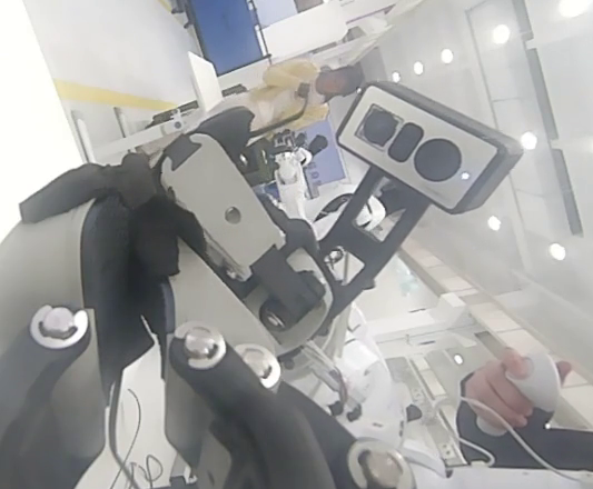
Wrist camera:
Distance of the surface at x=586, y=330 from the lens, in metres? A rough figure will do.
Answer: 6.1
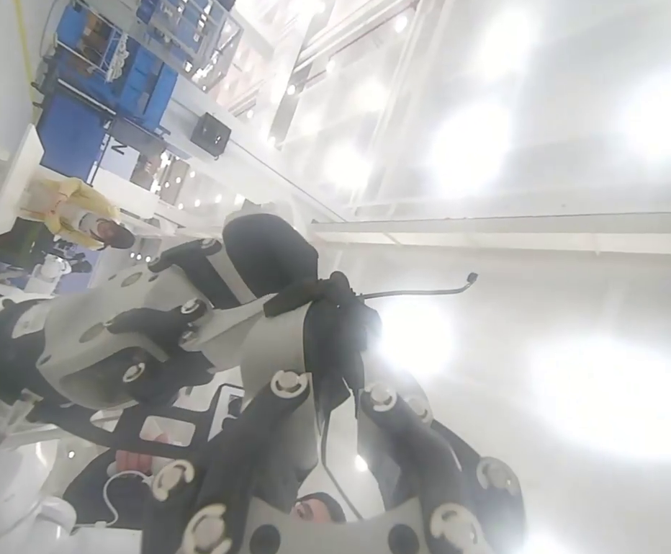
Distance of the surface at x=447, y=227 from the lens, in metres? A rough figure will do.
Answer: 4.1
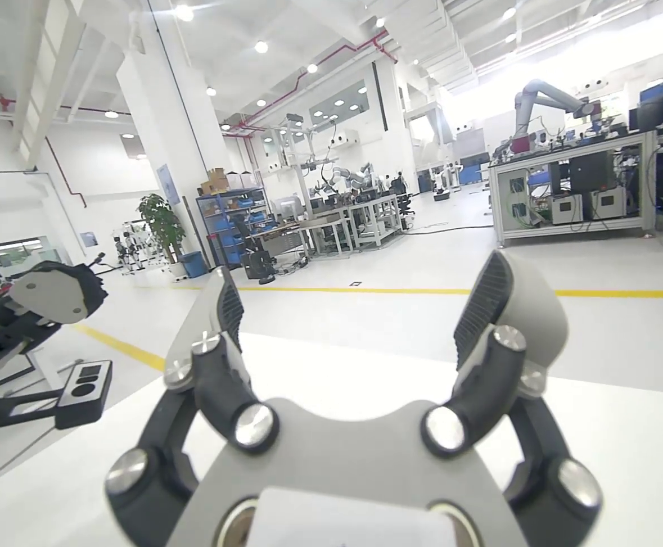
Distance of the surface at x=217, y=87 from the lens, in metres? A rough figure will do.
Answer: 5.5
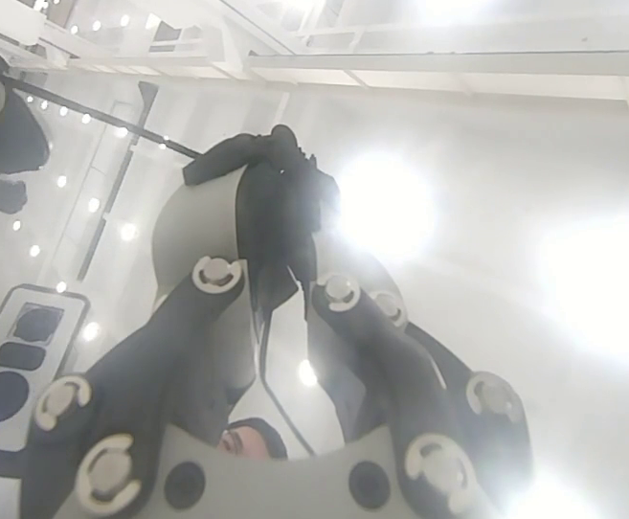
Distance of the surface at x=121, y=46 from the lens, in metres? A rough figure will do.
Answer: 6.0
